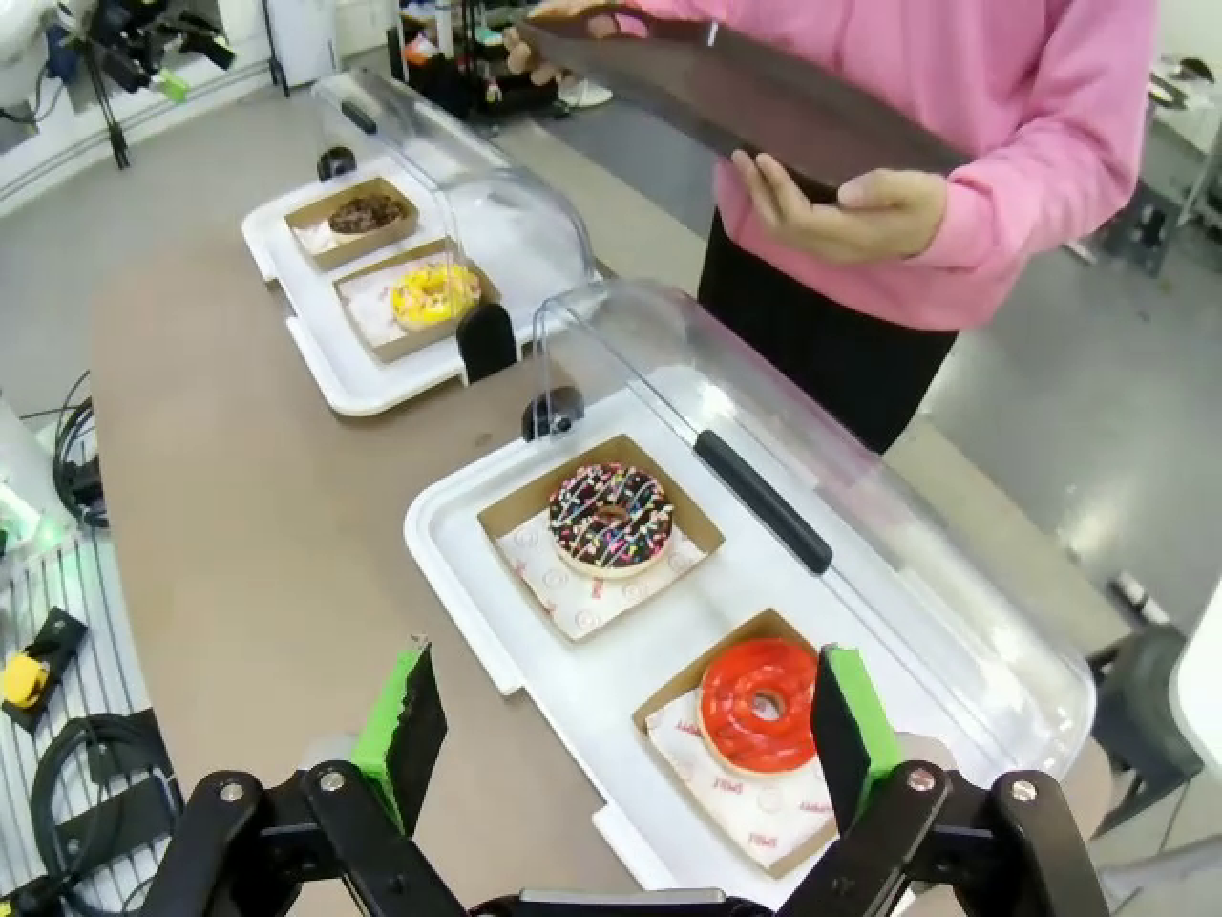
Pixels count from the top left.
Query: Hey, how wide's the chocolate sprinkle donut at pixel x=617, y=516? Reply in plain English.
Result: The span of the chocolate sprinkle donut at pixel x=617, y=516 from edge to edge is 0.089 m.
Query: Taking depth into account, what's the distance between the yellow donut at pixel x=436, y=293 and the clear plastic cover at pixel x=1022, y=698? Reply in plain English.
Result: Going straight from the yellow donut at pixel x=436, y=293 to the clear plastic cover at pixel x=1022, y=698 covers 0.619 m.
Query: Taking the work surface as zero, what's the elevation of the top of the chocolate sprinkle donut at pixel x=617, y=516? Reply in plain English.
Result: The top of the chocolate sprinkle donut at pixel x=617, y=516 is 0.041 m above the work surface.
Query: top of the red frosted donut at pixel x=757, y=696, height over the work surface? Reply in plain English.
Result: The top of the red frosted donut at pixel x=757, y=696 is 0.038 m above the work surface.
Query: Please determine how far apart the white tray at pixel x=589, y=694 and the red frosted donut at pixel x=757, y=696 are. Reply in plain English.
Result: Measured in 3D, the distance from the white tray at pixel x=589, y=694 to the red frosted donut at pixel x=757, y=696 is 0.116 m.
